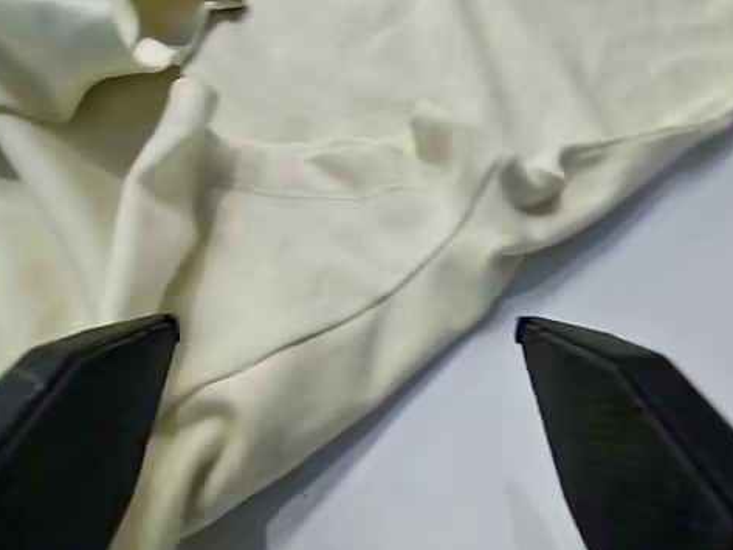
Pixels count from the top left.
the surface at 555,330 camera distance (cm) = 9
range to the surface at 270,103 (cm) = 19
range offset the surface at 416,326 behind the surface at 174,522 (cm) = 4
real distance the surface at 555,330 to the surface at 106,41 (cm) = 16
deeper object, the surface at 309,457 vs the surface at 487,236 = surface at 487,236
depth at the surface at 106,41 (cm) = 16
